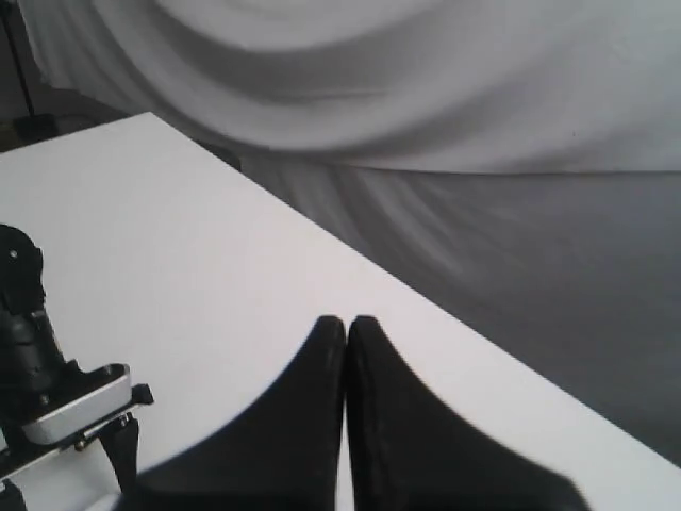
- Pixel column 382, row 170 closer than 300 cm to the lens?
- Yes.
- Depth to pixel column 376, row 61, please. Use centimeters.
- 122.4 cm.
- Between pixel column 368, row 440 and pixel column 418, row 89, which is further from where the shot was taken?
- Pixel column 418, row 89.
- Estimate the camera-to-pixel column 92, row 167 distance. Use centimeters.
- 92.7 cm.
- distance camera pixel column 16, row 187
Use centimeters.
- 86.0 cm.
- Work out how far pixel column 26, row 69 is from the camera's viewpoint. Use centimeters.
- 247.4 cm.
